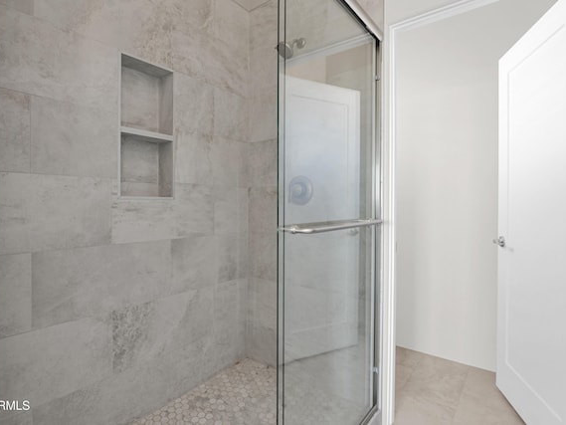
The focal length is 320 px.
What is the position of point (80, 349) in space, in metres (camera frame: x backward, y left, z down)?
(-1.45, 0.94, 0.64)

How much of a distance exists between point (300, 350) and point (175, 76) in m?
1.63

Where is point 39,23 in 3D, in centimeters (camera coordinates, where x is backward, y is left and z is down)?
(-130, 102, -79)

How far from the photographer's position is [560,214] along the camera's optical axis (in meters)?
1.45

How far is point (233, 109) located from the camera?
2.26 metres

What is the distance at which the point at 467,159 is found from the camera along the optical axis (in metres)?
2.38

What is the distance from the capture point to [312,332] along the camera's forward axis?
1239 mm

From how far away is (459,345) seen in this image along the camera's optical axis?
2401 millimetres

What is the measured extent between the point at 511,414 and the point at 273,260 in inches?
64.2

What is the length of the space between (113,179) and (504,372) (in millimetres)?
2470

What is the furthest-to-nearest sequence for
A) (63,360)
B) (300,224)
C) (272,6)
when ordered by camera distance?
(272,6) > (63,360) > (300,224)

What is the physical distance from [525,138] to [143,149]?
2115 mm

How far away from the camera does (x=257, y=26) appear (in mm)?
2342

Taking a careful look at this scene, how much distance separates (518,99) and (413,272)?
140 centimetres

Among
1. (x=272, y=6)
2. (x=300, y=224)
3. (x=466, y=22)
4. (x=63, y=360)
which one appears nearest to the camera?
(x=300, y=224)

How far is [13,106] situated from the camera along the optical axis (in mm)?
1244

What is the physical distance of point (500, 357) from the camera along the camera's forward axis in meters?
1.97

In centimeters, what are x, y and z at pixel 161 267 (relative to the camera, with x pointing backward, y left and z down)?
(-180, 70, 31)

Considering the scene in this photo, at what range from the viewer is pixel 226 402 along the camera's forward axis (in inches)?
73.0

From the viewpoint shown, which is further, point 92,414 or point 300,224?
point 92,414

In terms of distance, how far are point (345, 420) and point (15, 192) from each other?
1724mm

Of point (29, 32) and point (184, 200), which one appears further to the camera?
point (184, 200)

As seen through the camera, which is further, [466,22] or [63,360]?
[466,22]
